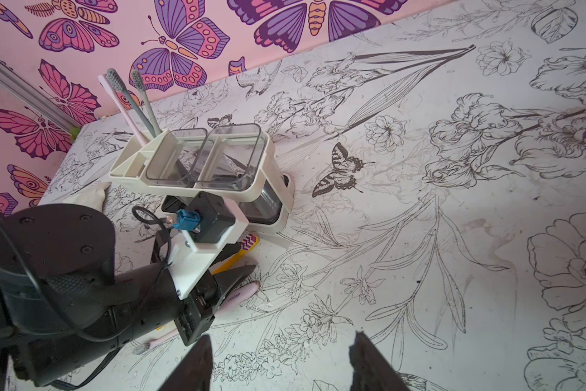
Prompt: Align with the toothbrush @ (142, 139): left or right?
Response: left

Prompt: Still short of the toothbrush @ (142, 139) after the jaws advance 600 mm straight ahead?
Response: no

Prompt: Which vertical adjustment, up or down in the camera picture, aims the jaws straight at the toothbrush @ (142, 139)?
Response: up

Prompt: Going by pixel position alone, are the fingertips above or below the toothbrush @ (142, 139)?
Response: below

